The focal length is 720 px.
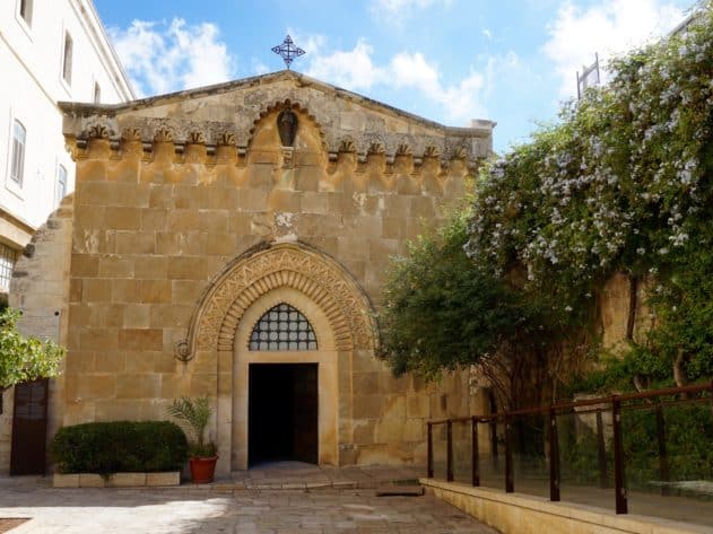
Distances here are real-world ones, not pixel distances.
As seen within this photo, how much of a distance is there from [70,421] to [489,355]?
22.7 ft

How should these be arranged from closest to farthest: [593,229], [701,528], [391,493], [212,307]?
[701,528], [593,229], [391,493], [212,307]

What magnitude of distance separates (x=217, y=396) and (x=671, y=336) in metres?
7.43

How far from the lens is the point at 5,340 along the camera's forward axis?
781 centimetres

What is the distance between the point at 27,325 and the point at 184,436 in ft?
12.0

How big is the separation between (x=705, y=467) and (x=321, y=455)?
8781mm

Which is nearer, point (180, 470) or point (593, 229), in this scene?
point (593, 229)

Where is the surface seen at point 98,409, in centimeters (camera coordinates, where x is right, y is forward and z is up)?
(-430, 1194, -237)

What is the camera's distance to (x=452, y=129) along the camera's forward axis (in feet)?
44.8

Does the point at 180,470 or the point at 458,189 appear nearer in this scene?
the point at 180,470

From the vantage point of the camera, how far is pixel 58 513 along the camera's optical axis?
8.67 m

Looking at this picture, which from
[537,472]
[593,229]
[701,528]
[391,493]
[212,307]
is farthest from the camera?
[212,307]

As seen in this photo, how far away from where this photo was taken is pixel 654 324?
337 inches

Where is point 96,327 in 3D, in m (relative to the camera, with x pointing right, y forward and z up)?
(-4.41, 12.14, -1.03)

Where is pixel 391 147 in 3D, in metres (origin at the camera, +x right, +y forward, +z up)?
(0.65, 13.30, 2.22)

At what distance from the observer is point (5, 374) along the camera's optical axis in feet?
25.8

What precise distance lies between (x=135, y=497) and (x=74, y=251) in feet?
14.6

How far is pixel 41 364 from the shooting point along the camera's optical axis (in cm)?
833

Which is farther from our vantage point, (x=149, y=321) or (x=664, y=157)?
(x=149, y=321)

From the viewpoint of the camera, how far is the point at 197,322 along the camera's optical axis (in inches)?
488

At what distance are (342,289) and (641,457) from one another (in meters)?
8.02

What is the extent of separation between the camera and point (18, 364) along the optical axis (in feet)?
26.1

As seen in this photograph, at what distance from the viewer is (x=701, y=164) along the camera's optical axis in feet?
23.9
